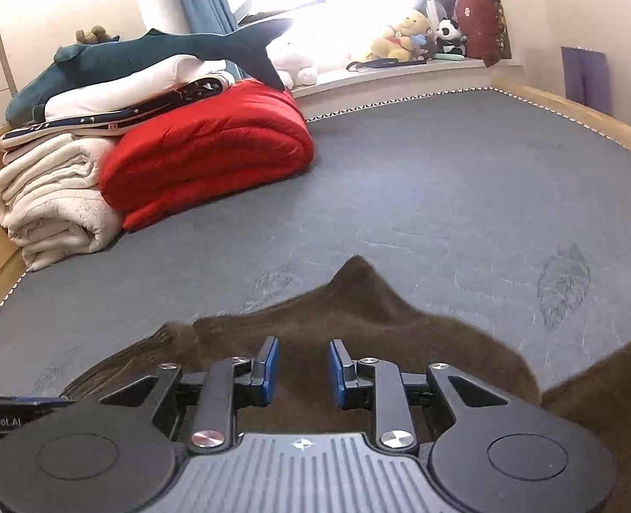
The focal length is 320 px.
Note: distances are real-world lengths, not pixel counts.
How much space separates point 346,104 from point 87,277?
43.22 inches

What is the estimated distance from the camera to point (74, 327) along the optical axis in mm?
540

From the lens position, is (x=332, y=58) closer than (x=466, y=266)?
No

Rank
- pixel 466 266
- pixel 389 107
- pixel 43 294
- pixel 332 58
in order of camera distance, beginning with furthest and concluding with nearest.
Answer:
pixel 332 58 → pixel 389 107 → pixel 43 294 → pixel 466 266

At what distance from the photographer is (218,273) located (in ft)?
1.745

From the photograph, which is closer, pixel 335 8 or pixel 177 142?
pixel 177 142

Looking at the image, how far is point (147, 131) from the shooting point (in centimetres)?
71.7

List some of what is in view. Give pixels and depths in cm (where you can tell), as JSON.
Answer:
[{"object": "folded red blanket", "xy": [212, 163], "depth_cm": 72.2}, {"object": "blue toy shark", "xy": [156, 51], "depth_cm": 74.2}, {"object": "pants", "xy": [371, 321]}, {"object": "rolled cream blanket", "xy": [53, 201], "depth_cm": 73.7}]

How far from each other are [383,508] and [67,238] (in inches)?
44.35

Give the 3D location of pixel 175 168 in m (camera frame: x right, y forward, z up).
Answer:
(-0.344, 0.723, 0.223)

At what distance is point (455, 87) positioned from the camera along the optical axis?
1.103 metres

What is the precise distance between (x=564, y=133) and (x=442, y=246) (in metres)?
0.617

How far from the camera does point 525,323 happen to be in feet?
0.946

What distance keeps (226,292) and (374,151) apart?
0.514 metres

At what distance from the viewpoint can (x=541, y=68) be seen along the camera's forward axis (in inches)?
36.92

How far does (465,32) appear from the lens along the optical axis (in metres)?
1.047

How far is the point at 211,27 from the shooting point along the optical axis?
1379 mm

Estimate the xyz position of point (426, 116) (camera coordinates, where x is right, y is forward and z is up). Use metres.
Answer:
(0.349, 0.906, 0.445)
